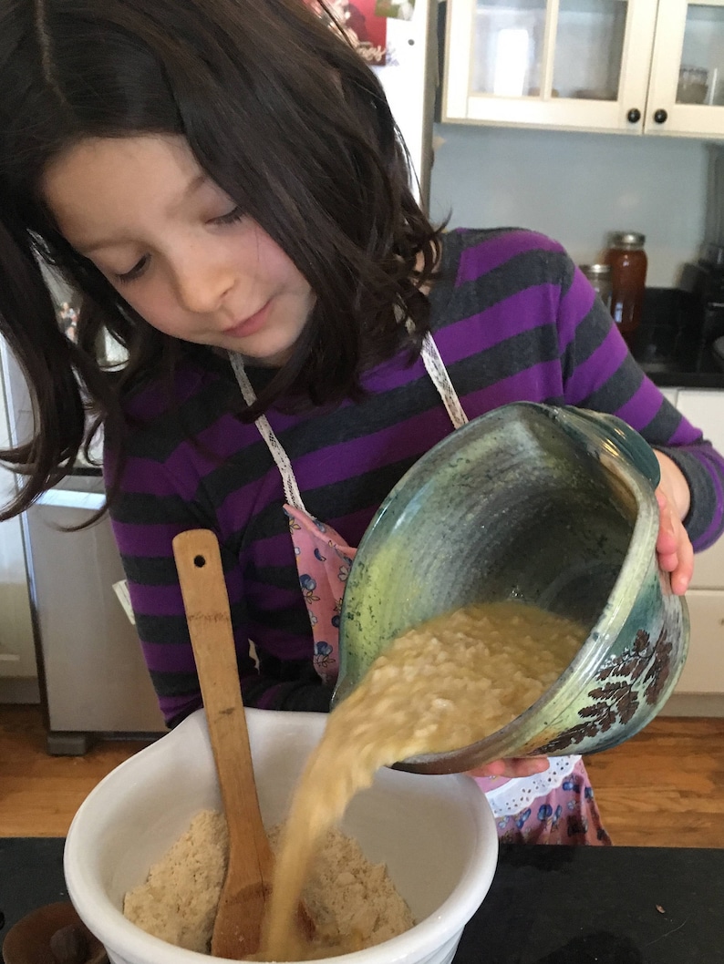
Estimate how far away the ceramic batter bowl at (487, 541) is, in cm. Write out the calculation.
Edge pixels: (512, 403), (512, 759)
Real span ~ 25.2 cm
Span in pixels = 759 - 403 = 356 px
Focal length ~ 800 px
Distance = focal length * real span / span in pixels = 800 * 25.2 / 356 = 56.6 cm
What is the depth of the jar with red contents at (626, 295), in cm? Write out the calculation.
Edge pixels: (616, 233), (629, 345)
Real span ~ 27.8 cm
Span in pixels = sqrt((629 - 616)**2 + (345 - 233)**2) = 113 px
Distance = focal length * real span / span in pixels = 800 * 27.8 / 113 = 196.8 cm
